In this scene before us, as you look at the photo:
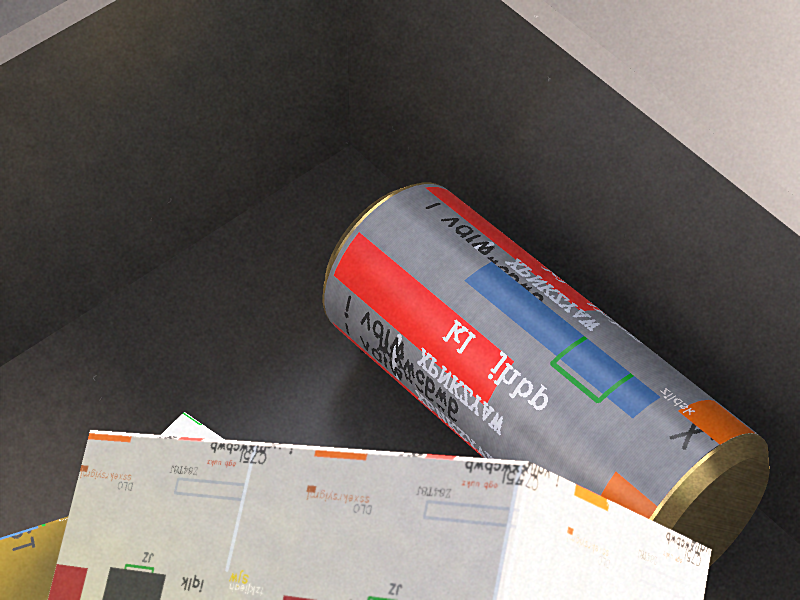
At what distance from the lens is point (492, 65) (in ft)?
1.745

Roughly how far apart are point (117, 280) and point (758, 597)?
0.220 meters

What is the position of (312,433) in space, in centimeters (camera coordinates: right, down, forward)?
(-2.6, 4.0, 56.5)

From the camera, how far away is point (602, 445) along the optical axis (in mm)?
487

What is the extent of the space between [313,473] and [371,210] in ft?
0.563

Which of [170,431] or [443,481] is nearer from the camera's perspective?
[443,481]

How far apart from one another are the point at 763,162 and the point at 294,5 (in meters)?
0.174

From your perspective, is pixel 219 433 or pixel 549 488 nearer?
pixel 549 488

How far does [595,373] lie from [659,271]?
0.041 metres

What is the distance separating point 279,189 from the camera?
622mm

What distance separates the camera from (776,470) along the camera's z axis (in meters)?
0.529

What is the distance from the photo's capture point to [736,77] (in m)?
0.657

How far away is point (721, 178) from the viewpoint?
473 mm

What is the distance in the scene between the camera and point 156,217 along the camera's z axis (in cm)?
58.5

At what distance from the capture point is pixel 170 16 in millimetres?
529

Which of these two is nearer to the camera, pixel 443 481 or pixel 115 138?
pixel 443 481

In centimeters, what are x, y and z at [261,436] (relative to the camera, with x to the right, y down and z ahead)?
(-4.2, 4.1, 56.4)
